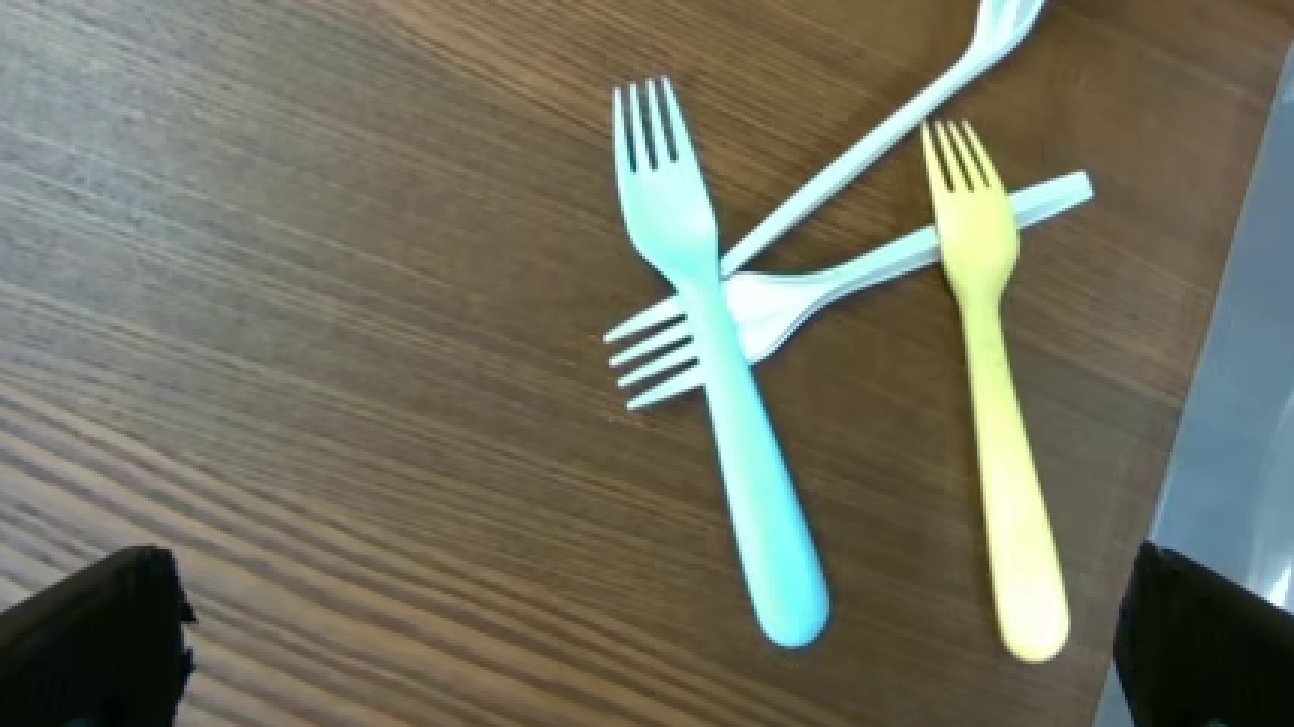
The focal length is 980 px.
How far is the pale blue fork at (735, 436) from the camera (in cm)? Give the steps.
Actual span ≈ 15.8 cm
Endpoints: (630, 89), (798, 643)
Span in pixels = √((798 − 630)² + (643 − 89)²) = 579 px
Depth = focal length × actual span ÷ span in pixels = 980 × 15.8 ÷ 579 = 26.7 cm
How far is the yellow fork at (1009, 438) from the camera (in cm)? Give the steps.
Actual span ≈ 15.8 cm
Endpoints: (959, 122), (1044, 658)
Span in pixels = √((1044 − 959)² + (658 − 122)²) = 543 px
Depth = focal length × actual span ÷ span in pixels = 980 × 15.8 ÷ 543 = 28.5 cm
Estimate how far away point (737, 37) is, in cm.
28.8
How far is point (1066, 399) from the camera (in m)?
0.297
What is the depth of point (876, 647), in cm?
27.4
